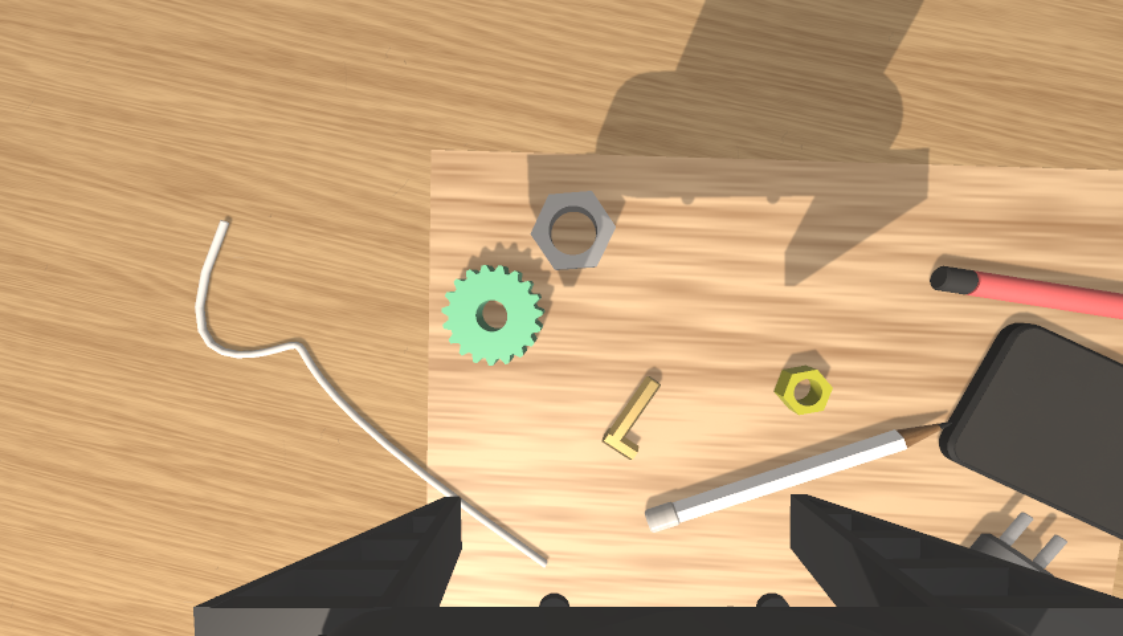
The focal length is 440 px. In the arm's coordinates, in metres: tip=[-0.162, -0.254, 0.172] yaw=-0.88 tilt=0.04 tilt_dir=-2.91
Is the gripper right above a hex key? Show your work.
Hex key: at (629, 419)
Spot straight below the gripper: (604, 416)
Offset right in the picture: about 0.011 m
Offset up in the picture: about 0.000 m
Picture right, in the arm's axes = (cos(yaw), sin(yaw)) = (cos(-0.88), sin(-0.88)) = (0.637, -0.771)
Picture up, in the arm's axes = (-sin(yaw), cos(yaw)) = (0.771, 0.637)
Move = offset right * picture right + offset up * picture up = 0.011 * (0.637, -0.771) + 0.000 * (0.771, 0.637) = (0.007, -0.008) m
Goal = tip + move = (-0.162, -0.254) + (0.007, -0.008) = (-0.155, -0.262) m
Distance to move = sqrt(0.007^2 + (-0.008)^2) = 0.011 m
Lined up (within 0.02 m)? 0.011 < 0.02, so yes
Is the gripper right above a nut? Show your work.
Nut: at (813, 395)
Spot straight below the gripper: (604, 416)
Offset right in the picture: about 0.096 m
Offset up in the picture: about 0.010 m
Picture right, in the arm's axes = (cos(yaw), sin(yaw)) = (cos(-0.88), sin(-0.88)) = (0.637, -0.771)
Picture up, in the arm's axes = (-sin(yaw), cos(yaw)) = (0.771, 0.637)
Move = offset right * picture right + offset up * picture up = 0.096 * (0.637, -0.771) + 0.010 * (0.771, 0.637) = (0.069, -0.068) m
Goal = tip + move = (-0.162, -0.254) + (0.069, -0.068) = (-0.093, -0.322) m
Distance to move = sqrt(0.069^2 + (-0.068)^2) = 0.097 m
Lined up (within 0.02 m)? 0.097 >= 0.02, so no
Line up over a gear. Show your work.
Gear: at (474, 322)
Spot straight below the gripper: (604, 416)
Offset right in the picture: about -0.059 m
Offset up in the picture: about 0.048 m
Picture right, in the arm's axes = (cos(yaw), sin(yaw)) = (cos(-0.88), sin(-0.88)) = (0.637, -0.771)
Picture up, in the arm's axes = (-sin(yaw), cos(yaw)) = (0.771, 0.637)
Move = offset right * picture right + offset up * picture up = -0.059 * (0.637, -0.771) + 0.048 * (0.771, 0.637) = (-0.001, 0.076) m
Goal = tip + move = (-0.162, -0.254) + (-0.001, 0.076) = (-0.163, -0.178) m
Distance to move = sqrt((-0.001)^2 + 0.076^2) = 0.076 m
Lined up to begin with (within 0.02 m)? 0.076 >= 0.02, so no
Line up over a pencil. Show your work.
Pencil: at (787, 476)
Spot straight below the gripper: (604, 416)
Offset right in the picture: about 0.083 m
Offset up in the picture: about -0.026 m
Picture right, in the arm's axes = (cos(yaw), sin(yaw)) = (cos(-0.88), sin(-0.88)) = (0.637, -0.771)
Picture up, in the arm's axes = (-sin(yaw), cos(yaw)) = (0.771, 0.637)
Move = offset right * picture right + offset up * picture up = 0.083 * (0.637, -0.771) + (-0.026) * (0.771, 0.637) = (0.033, -0.081) m
Goal = tip + move = (-0.162, -0.254) + (0.033, -0.081) = (-0.129, -0.335) m
Distance to move = sqrt(0.033^2 + (-0.081)^2) = 0.087 m
Lined up to begin with (within 0.02 m)? 0.087 >= 0.02, so no
